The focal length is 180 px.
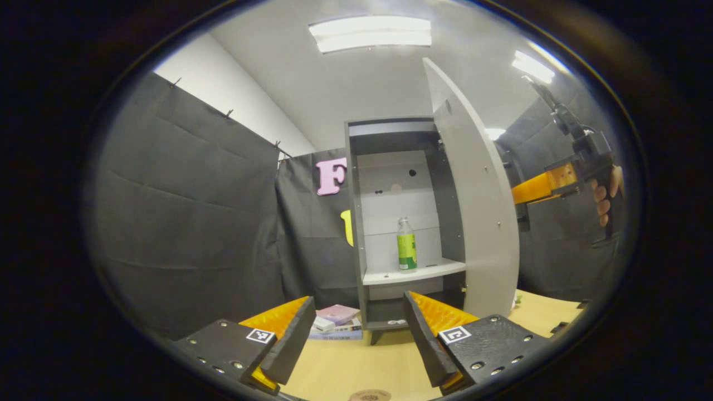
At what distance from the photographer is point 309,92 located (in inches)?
75.29

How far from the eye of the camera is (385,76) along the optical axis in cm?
167.0

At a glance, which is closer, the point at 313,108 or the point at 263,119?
the point at 263,119

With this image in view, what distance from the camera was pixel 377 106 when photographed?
230.3 cm

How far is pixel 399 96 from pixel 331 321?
2.815 meters

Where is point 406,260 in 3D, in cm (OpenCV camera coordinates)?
(17.0, 22.5, 55.6)

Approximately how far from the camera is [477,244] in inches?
14.98

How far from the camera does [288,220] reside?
4.121 feet

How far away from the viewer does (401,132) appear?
2.103ft

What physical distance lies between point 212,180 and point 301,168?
82.1 cm

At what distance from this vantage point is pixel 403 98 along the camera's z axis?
83.22 inches

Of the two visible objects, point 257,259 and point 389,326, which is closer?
point 389,326

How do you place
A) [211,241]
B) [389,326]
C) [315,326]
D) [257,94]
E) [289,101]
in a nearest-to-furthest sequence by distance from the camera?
[389,326]
[315,326]
[211,241]
[257,94]
[289,101]

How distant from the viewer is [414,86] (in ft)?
5.968

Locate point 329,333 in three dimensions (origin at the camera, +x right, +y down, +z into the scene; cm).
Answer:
(-11.1, 62.3, 54.7)

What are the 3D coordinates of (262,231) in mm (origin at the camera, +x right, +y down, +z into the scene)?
(-649, 230, 1103)

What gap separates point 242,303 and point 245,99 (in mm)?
2065

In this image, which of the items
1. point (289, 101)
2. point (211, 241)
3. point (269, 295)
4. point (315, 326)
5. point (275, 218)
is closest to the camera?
point (315, 326)

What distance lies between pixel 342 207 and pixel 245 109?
1.545 metres

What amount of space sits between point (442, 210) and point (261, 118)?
81.85 inches

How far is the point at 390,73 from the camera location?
5.327ft

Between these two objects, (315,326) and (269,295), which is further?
(269,295)

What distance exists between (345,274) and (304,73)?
7.857ft
